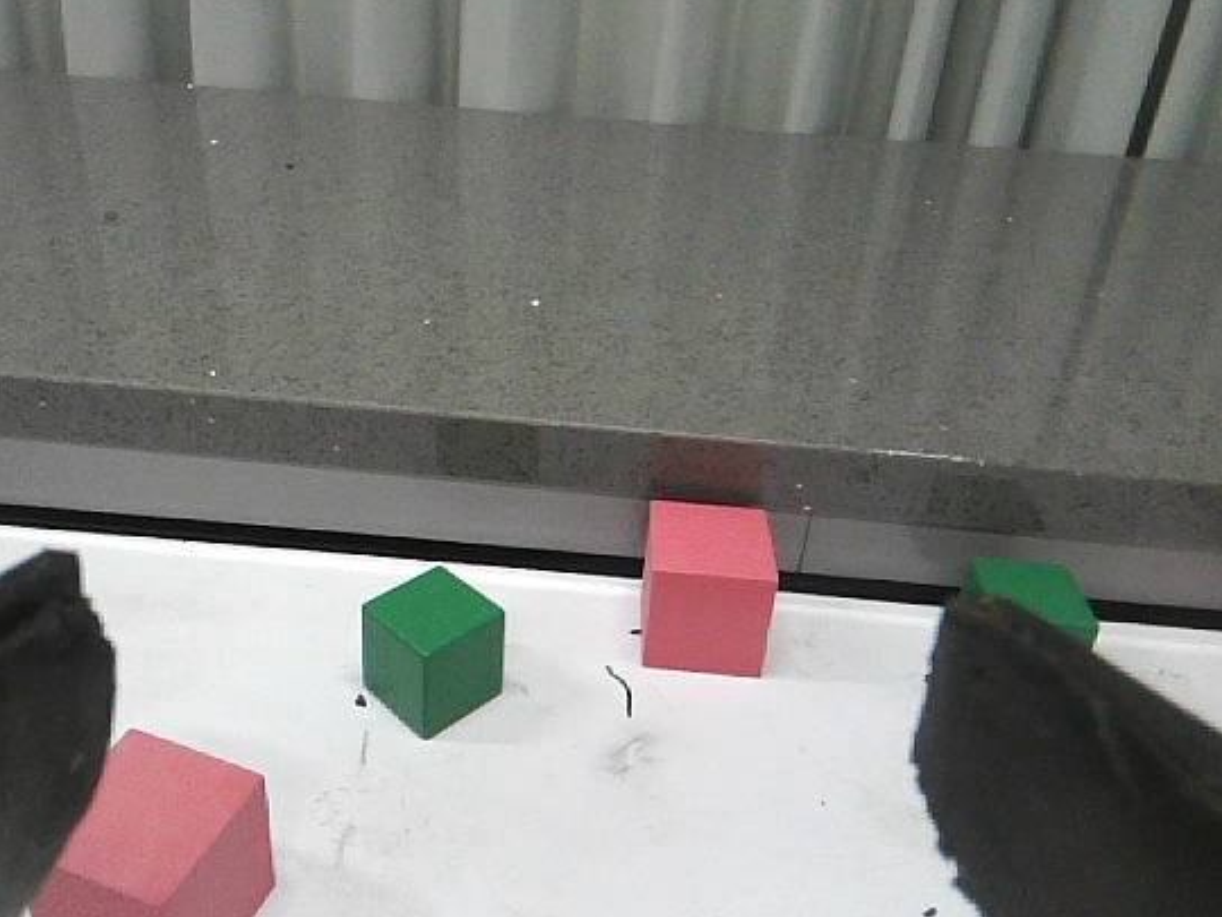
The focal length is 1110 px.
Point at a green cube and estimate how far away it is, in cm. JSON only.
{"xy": [433, 648], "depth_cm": 48.2}
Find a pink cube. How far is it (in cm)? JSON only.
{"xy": [164, 859], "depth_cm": 36.8}
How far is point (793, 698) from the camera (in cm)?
53.8
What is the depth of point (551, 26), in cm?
111.8
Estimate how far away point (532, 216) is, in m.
0.854
